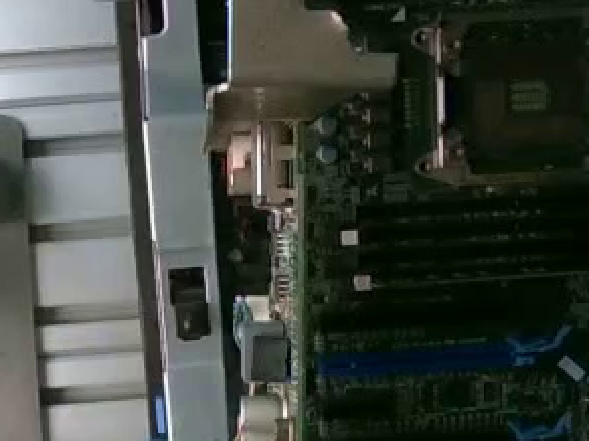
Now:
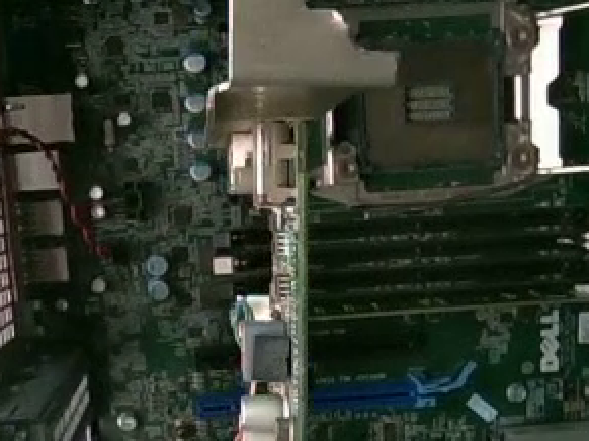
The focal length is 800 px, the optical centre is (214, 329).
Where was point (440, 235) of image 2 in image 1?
[534, 213]
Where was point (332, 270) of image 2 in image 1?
[440, 243]
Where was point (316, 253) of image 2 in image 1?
[426, 229]
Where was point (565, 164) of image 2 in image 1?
out of view
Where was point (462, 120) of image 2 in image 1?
[557, 110]
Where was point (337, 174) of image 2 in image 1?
[446, 158]
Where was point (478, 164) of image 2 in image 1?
[571, 149]
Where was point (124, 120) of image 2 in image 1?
hidden
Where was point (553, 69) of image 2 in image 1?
out of view
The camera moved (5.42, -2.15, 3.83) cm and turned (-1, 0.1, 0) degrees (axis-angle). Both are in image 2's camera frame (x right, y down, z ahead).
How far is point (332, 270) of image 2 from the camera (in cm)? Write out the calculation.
In image 1: (440, 243)
Lens distortion: small
With the camera's turn undone = (440, 243) rotated by (1, -0.1, 0) degrees = (439, 229)
Shift in x = 439 - 332 = 107 px
Pixels from centre = 439 - 214 = 225 px
Depth = (focal length · move right - pixels from centre · move ahead) / shift = (800 · 5.42 - 225 · 3.83) / 107 = (4336 - 861.75) / 107 = 3474.25 / 107 = 32.5 cm
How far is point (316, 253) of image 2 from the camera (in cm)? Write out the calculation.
In image 1: (426, 229)
Lens distortion: small
With the camera's turn undone = (426, 229) rotated by (1, -0.1, 0) degrees = (425, 215)
Shift in x = 425 - 316 = 109 px
Pixels from centre = 425 - 214 = 211 px
Depth = (focal length · move right - pixels from centre · move ahead) / shift = (800 · 5.42 - 211 · 3.83) / 109 = (4336 - 808.13) / 109 = 3527.87 / 109 = 32.4 cm
